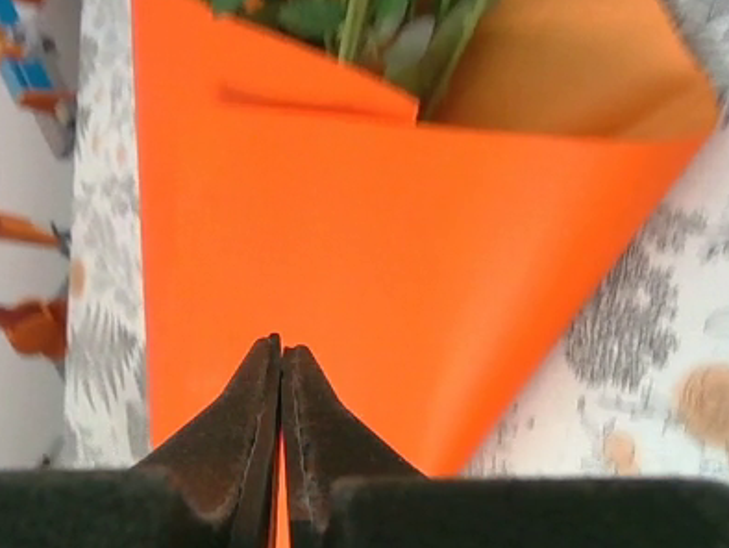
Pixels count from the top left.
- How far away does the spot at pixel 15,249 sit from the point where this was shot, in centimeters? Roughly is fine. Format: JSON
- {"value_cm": 72}
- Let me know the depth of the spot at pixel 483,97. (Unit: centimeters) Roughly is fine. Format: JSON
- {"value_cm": 33}
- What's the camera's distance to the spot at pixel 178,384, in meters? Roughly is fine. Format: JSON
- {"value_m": 0.40}
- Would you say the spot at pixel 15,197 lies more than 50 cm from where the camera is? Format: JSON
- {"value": true}
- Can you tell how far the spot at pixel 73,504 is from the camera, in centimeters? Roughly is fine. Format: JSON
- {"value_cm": 3}
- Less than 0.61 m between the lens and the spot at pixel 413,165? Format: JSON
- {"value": true}
